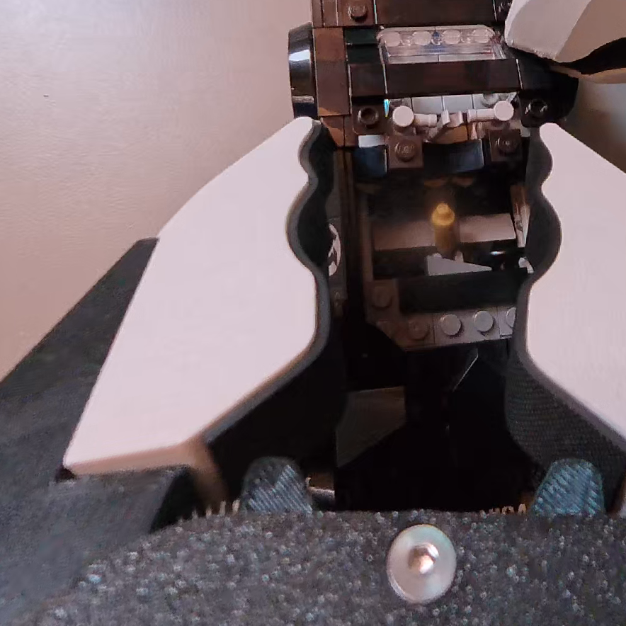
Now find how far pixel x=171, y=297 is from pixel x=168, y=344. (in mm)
8 mm.
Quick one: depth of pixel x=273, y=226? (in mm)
96 mm.
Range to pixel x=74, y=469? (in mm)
71 mm.
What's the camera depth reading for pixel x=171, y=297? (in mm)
87 mm.
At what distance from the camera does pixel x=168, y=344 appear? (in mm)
81 mm.
